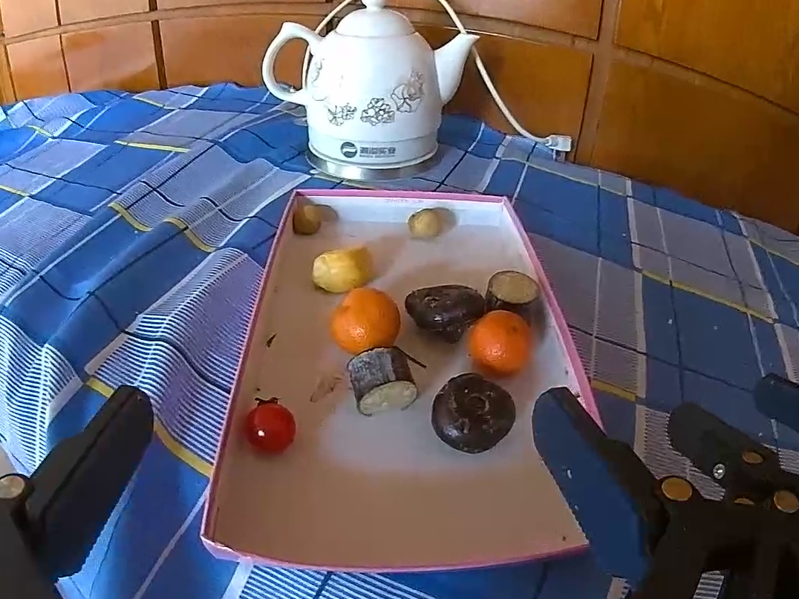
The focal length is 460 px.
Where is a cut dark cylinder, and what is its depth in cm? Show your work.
Position in the image: (380, 375)
Opposite edges: (352, 389), (410, 372)
Span in pixels = √((410 - 352)² + (389 - 372)²) = 60 px
Real span ≈ 3.2 cm
Distance = focal length · real span / span in pixels = 460 · 3.2 / 60 = 24.5 cm
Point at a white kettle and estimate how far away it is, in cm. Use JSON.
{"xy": [376, 90], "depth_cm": 43.1}
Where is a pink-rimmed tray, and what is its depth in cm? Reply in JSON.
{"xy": [364, 492], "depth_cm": 20.6}
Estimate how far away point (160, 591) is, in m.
0.17
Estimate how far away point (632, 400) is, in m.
0.24
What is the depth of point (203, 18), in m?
0.71
